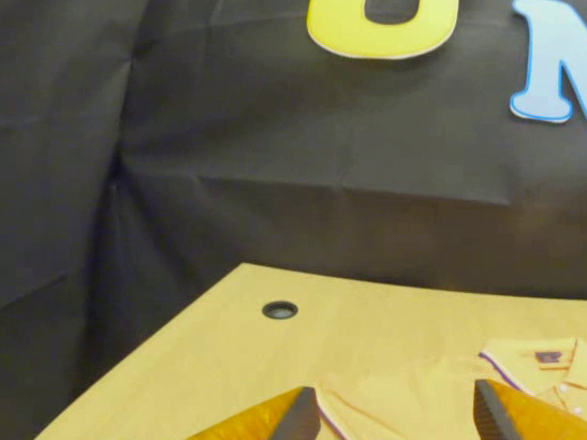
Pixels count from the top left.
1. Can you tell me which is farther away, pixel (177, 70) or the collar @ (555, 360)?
pixel (177, 70)
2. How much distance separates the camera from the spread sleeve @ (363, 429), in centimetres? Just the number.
27.9
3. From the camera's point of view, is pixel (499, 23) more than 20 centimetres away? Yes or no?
Yes
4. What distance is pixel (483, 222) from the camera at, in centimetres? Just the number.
55.0
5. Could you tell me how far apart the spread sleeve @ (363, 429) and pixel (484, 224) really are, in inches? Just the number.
18.0
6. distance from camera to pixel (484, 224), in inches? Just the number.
21.7
